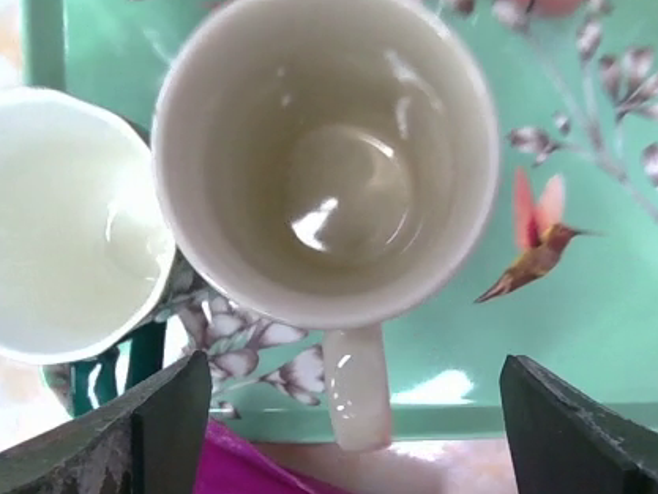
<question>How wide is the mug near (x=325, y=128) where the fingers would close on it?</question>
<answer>8.9 cm</answer>
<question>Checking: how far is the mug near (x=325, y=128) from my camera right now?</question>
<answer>27.9 cm</answer>
